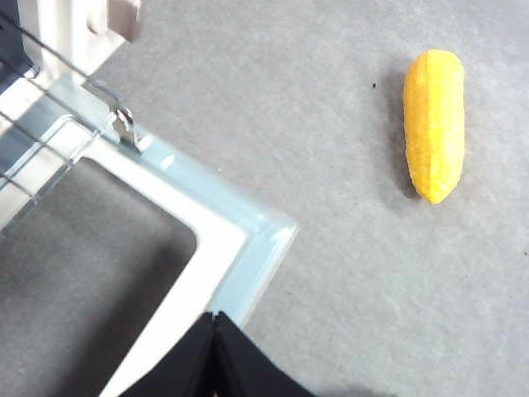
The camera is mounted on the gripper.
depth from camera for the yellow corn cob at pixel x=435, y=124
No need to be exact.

Estimated at 35 centimeters.

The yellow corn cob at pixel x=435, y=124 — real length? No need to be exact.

Roughly 13 centimeters at its longest.

